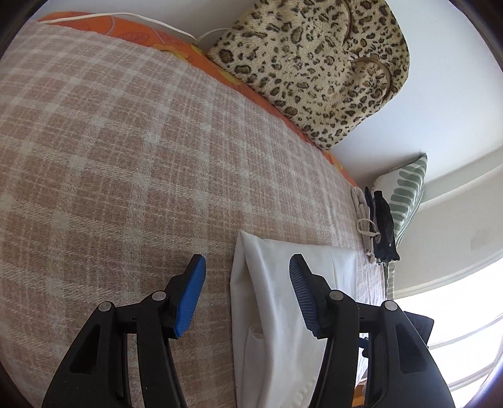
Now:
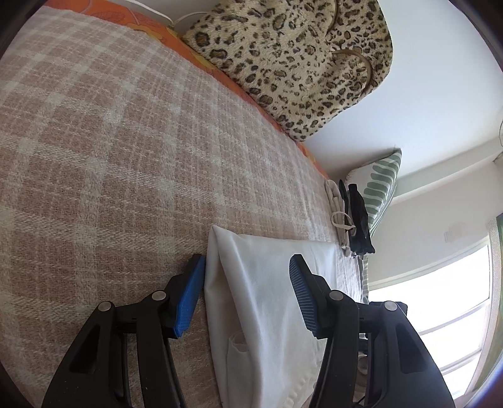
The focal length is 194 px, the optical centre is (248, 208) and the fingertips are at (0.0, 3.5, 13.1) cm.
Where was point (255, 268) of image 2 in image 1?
[275, 268]
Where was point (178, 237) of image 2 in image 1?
[211, 240]
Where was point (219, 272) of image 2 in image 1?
[244, 270]
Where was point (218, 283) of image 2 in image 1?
[243, 280]
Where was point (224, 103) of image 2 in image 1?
[251, 118]
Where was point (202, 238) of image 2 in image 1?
[231, 241]
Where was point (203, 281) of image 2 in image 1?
[228, 277]
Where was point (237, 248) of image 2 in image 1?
[260, 251]
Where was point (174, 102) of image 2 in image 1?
[204, 121]
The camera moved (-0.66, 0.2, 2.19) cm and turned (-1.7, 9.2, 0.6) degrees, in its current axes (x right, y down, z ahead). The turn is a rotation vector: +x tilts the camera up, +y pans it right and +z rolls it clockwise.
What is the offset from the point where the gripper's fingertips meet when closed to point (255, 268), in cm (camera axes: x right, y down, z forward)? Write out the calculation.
Same point in image 1: (275, 268)
Lens distortion: too large to triangulate
Depth ≈ 12.9 cm
Right of the camera = (x − centre x) × depth / focal length = (255 − 248) × 12.9 / 194 = 0.5 cm
Down from the camera = (y − centre y) × depth / focal length = (268 − 208) × 12.9 / 194 = 4.0 cm
From the fingertips = (right, down, depth) − fingertips = (0.5, 4.0, 12.9) − (0.0, 3.5, 13.1) = (0.5, 0.5, -0.2) cm
Would closing now pinch that exact spot? yes
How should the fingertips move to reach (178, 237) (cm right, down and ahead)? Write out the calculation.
Same point in image 1: (211, 240)
Lens distortion: small
With the camera's turn undone = (211, 240) rotated by (1.7, -9.2, -0.6) degrees = (178, 236)
Parallax in y = 236 − 237 = -1 px, too small to triangulate
Depth ≈ 11.6 cm
Right of the camera ≈ -4.4 cm
Down from the camera ≈ 1.9 cm
From the fingertips = (right, down, depth) − fingertips = (-4.4, 1.9, 11.6) − (0.0, 3.5, 13.1) = (-4.4, -1.6, -1.5) cm
Would closing now pinch that exact spot? no
